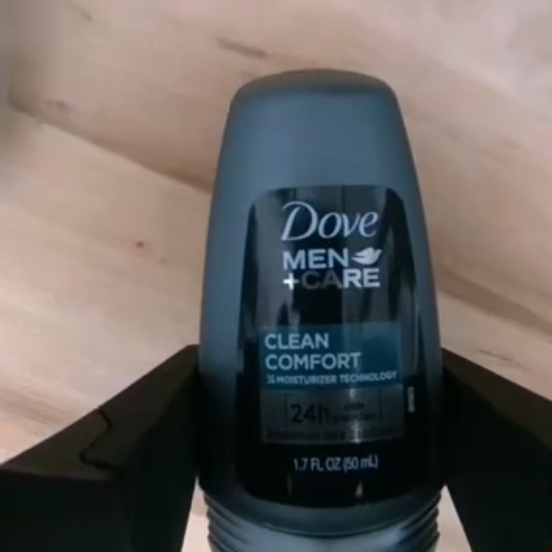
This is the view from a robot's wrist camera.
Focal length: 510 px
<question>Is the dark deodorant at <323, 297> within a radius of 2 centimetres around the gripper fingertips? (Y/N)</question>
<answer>N</answer>
